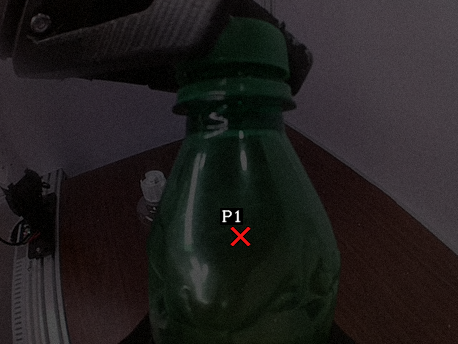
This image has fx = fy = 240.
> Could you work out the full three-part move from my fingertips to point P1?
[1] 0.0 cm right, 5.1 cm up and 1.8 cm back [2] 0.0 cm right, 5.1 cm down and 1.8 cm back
1
